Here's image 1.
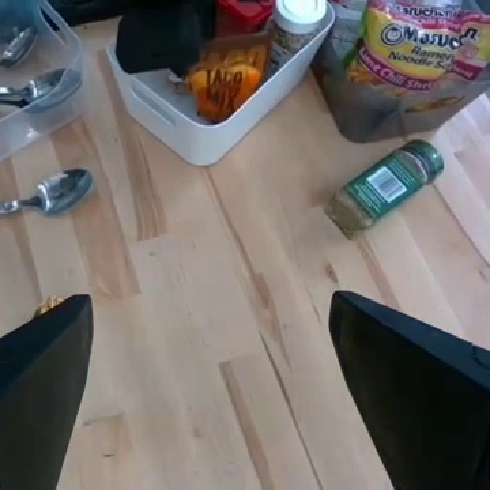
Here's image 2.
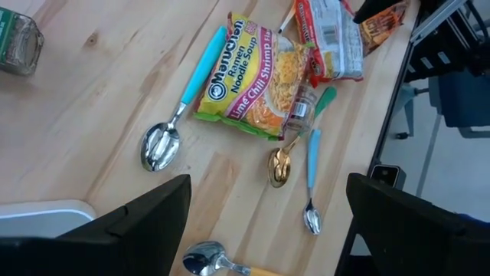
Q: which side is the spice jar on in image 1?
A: right
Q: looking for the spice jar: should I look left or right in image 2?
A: left
